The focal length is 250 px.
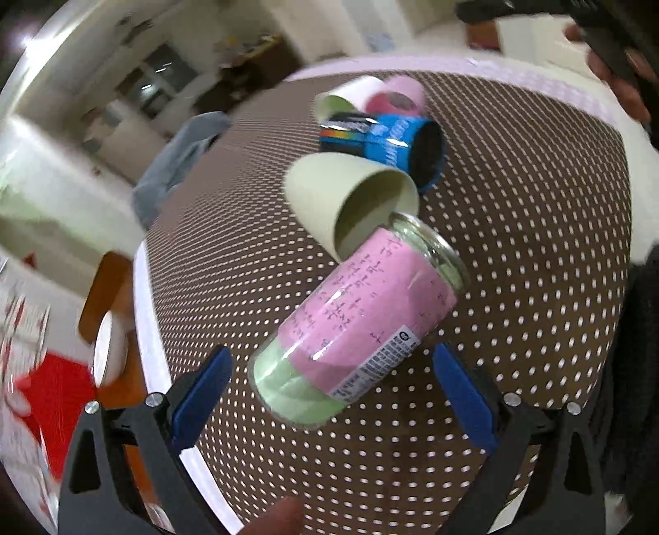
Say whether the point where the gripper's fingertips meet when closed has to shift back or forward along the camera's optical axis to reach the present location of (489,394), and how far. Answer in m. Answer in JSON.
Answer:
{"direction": "back", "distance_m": 0.062}

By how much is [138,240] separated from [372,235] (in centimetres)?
240.1

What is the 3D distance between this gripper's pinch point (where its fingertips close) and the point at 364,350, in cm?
2.0

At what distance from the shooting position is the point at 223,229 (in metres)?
0.340

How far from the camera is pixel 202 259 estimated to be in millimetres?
336

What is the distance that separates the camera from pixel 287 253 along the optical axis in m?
0.252

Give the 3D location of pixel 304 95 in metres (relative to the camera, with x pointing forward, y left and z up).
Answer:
(0.437, 0.056, 0.382)

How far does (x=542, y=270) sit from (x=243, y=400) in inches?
10.61

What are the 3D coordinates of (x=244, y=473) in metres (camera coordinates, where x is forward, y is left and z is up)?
(0.170, 0.080, -0.183)

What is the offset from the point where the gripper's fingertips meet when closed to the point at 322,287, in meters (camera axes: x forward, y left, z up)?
(0.009, 0.005, 0.028)

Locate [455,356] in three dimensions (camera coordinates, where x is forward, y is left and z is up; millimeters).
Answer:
(92, -52, -34)

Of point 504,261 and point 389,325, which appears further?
point 504,261

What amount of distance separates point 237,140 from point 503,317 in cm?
58.4

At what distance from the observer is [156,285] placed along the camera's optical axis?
396mm

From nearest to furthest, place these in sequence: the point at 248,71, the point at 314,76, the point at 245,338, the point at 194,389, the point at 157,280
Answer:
1. the point at 194,389
2. the point at 245,338
3. the point at 157,280
4. the point at 314,76
5. the point at 248,71

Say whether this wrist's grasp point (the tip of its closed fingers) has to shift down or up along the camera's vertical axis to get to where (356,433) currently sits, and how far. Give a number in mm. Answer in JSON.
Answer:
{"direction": "down", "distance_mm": 75}

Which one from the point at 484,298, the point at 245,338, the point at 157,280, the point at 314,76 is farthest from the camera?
the point at 314,76

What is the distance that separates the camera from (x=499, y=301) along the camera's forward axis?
0.142 meters

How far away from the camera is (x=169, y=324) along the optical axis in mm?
320

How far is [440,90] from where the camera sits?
0.255 m

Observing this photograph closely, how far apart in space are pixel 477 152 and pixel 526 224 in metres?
0.091

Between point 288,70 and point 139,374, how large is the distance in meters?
4.059

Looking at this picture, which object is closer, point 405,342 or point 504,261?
point 405,342

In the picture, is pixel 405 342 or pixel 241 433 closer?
pixel 405 342

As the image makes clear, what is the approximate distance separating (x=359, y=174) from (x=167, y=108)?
4.974 m

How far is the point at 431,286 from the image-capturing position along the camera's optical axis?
116 mm

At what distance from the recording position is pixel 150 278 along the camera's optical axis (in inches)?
16.87
